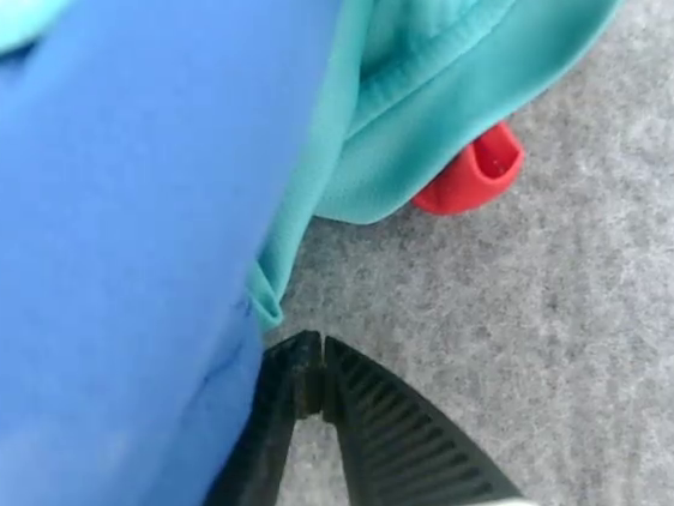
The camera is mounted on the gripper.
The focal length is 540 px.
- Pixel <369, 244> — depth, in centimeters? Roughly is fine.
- 14 centimeters
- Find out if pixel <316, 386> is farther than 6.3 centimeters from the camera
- Yes
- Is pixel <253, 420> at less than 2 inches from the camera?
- No
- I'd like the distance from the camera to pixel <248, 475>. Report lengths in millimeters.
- 82 millimeters
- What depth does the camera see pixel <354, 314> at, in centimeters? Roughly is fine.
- 14 centimeters
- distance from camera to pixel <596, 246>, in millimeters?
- 140 millimeters
